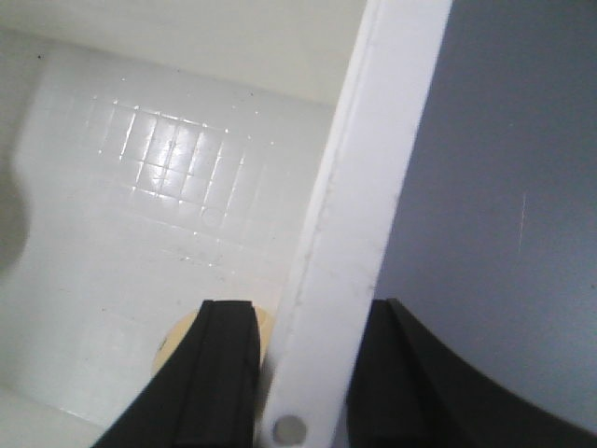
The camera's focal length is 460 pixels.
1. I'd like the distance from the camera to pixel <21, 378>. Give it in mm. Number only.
349
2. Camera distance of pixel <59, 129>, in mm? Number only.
346
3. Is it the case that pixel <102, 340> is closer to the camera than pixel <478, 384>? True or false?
false
